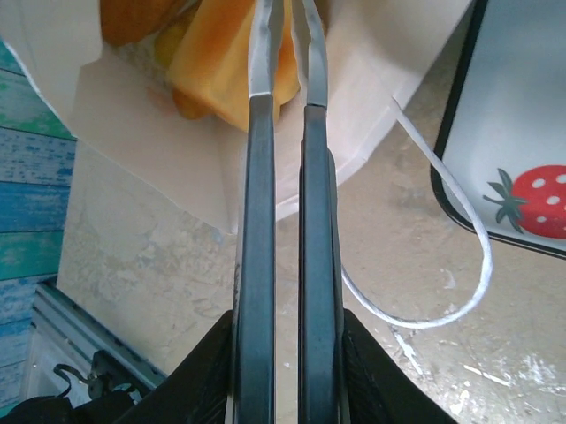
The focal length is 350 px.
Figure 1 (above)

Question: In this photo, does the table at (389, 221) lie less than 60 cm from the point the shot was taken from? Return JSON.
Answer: {"result": true}

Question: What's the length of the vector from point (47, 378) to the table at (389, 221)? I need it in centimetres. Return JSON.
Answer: {"result_cm": 62.2}

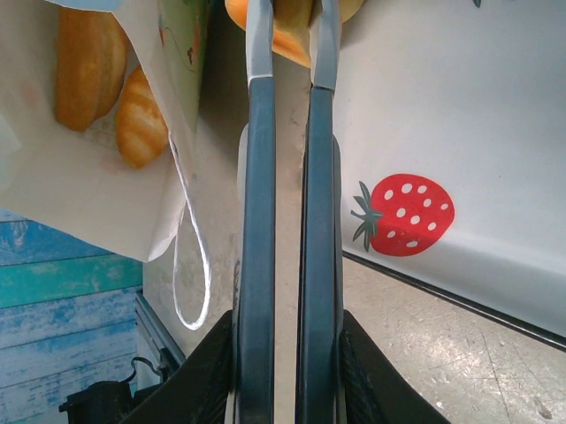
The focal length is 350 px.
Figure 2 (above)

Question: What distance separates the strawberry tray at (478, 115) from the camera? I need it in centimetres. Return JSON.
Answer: {"result_cm": 15.3}

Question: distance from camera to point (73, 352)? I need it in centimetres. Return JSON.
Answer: {"result_cm": 71.0}

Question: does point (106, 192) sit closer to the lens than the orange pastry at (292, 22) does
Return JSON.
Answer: {"result": false}

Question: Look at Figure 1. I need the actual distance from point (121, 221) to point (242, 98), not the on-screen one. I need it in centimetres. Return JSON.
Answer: {"result_cm": 30.8}

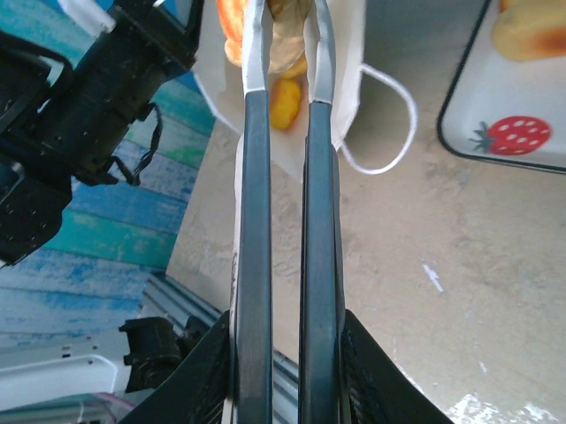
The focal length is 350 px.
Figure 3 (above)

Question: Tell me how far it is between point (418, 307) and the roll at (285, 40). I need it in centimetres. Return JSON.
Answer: {"result_cm": 28.8}

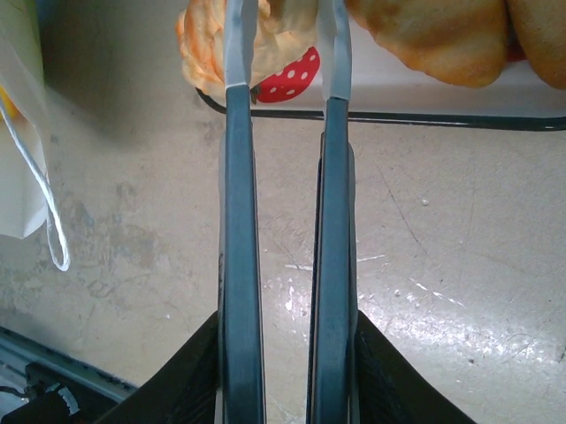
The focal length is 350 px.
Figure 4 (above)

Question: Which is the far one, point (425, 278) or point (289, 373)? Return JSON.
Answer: {"result": "point (289, 373)"}

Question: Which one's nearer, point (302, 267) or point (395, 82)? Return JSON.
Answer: {"result": "point (395, 82)"}

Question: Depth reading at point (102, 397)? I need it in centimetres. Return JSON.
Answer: {"result_cm": 39.9}

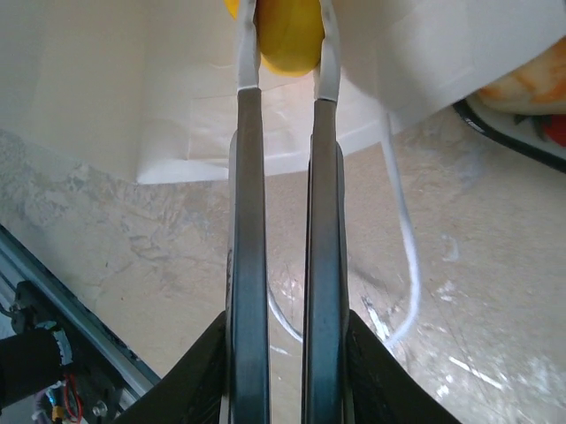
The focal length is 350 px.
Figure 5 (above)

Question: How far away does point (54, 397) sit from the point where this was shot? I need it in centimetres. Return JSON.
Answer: {"result_cm": 37.3}

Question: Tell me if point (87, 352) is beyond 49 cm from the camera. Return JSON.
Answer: {"result": false}

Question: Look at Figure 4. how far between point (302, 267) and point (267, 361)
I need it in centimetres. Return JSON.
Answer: {"result_cm": 8.9}

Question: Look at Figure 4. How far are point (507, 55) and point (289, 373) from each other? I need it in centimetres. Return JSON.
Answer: {"result_cm": 24.8}

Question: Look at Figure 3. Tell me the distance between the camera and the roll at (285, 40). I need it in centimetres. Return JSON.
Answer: {"result_cm": 14.9}

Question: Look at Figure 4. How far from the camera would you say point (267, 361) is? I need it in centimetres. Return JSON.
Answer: {"result_cm": 27.8}

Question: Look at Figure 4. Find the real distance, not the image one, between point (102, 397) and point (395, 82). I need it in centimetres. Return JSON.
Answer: {"result_cm": 44.9}

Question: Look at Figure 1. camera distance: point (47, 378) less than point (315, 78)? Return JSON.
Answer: {"result": false}

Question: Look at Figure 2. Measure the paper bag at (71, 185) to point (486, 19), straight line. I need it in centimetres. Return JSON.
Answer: {"result_cm": 30.7}

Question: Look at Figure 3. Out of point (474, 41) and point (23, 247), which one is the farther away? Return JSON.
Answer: {"result": "point (474, 41)"}

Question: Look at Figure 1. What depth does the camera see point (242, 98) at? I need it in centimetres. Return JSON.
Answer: {"result_cm": 23.2}

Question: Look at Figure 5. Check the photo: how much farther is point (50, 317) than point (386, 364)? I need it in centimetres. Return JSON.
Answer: {"result_cm": 31.0}

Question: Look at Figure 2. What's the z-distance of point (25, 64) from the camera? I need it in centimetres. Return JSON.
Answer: {"result_cm": 27.0}

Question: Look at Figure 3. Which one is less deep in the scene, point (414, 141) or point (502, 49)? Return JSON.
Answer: {"result": "point (502, 49)"}

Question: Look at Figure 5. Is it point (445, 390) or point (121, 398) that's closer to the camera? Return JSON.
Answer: {"result": "point (445, 390)"}

